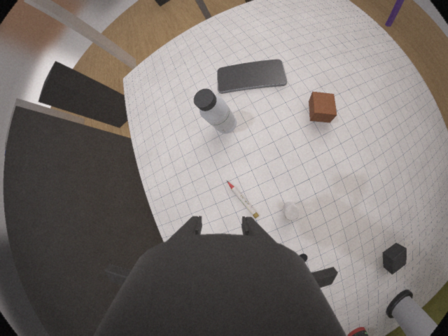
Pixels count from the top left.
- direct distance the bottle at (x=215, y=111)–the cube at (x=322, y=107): 0.18 meters
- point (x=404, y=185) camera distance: 0.19 meters
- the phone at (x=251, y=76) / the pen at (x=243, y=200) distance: 0.25 meters
